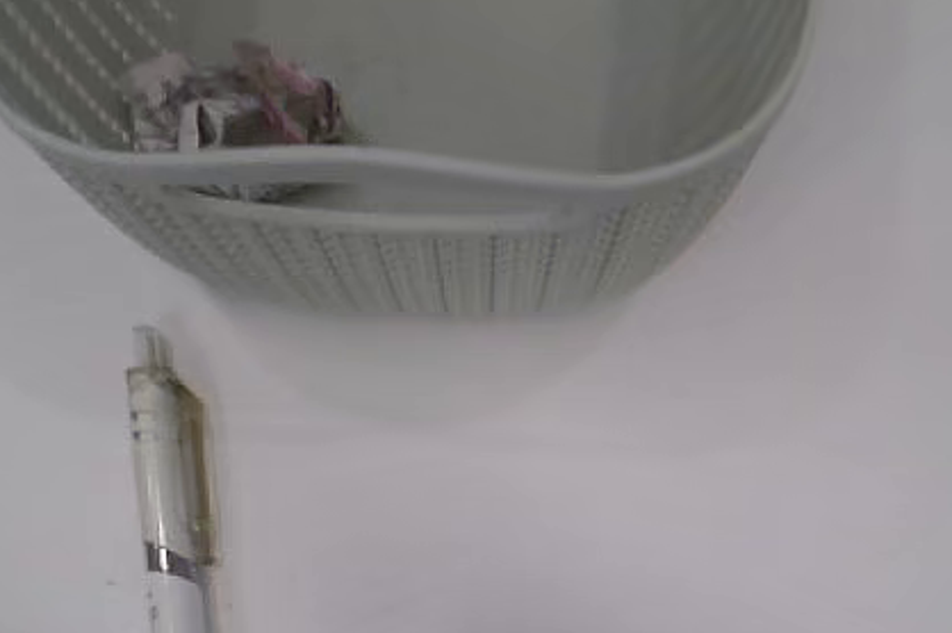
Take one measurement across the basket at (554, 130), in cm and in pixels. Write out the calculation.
True size ≈ 12.1 cm
Opposite edges: (35, 149), (757, 149)
Size in pixels = 757 − 35 = 722 px
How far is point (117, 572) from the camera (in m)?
0.261
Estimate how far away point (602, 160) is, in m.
0.279
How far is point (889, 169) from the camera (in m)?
0.278
